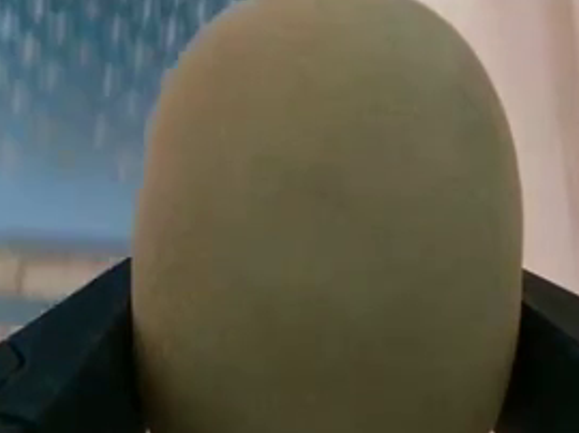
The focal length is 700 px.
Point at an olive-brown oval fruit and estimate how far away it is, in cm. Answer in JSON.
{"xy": [327, 260], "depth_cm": 7.3}
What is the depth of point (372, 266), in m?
0.073
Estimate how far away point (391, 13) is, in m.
0.079
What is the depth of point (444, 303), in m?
0.074
